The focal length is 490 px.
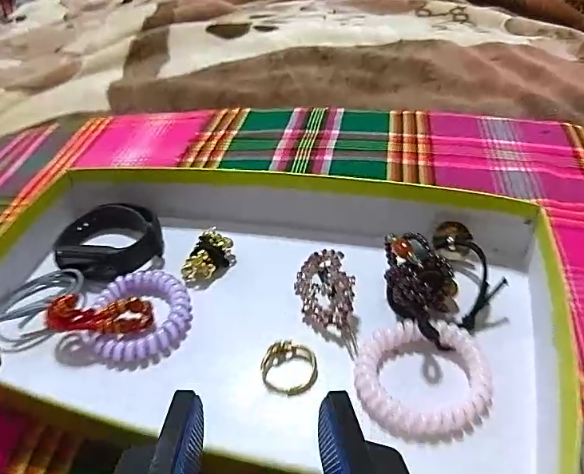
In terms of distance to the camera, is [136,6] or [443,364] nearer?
[443,364]

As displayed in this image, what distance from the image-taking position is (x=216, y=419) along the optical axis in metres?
0.18

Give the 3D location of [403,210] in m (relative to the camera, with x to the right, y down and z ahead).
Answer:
(0.057, -0.014, 0.247)

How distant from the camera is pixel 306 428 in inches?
6.98

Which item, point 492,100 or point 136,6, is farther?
point 136,6

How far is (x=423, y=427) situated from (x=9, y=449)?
173 mm

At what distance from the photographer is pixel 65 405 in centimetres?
15.3

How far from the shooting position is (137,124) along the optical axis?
16.14 inches

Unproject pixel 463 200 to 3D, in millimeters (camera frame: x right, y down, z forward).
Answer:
(86, -19, 235)

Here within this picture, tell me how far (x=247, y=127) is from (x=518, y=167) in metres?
0.20

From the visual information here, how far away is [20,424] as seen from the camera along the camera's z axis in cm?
18.3

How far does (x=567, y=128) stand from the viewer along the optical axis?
1.141ft

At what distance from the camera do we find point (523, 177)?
0.30m

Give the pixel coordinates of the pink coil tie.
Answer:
(421, 383)

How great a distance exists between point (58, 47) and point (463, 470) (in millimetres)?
1001

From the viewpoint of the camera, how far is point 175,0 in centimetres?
99.0

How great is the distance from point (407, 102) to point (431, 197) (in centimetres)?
33.9

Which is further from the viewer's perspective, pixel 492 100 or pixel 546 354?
pixel 492 100
